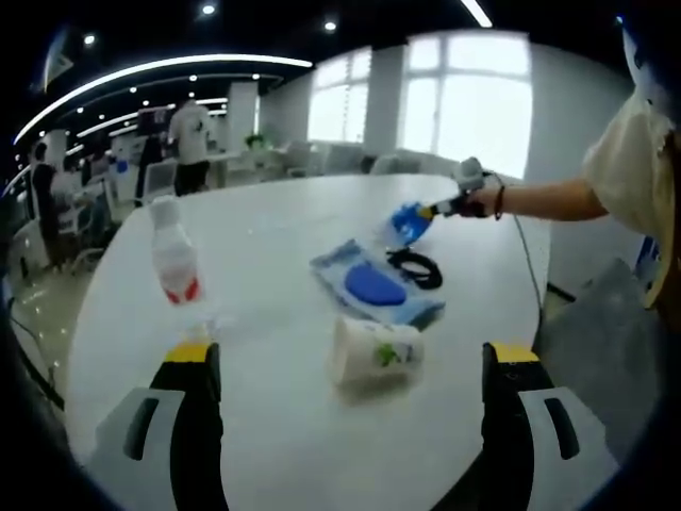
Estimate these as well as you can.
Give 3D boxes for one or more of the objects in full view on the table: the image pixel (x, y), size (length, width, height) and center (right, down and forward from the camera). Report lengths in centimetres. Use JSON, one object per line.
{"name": "white paper cup", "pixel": [362, 349], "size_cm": [8.8, 4.6, 6.7], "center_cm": [3.5, 10.2, 20.2]}

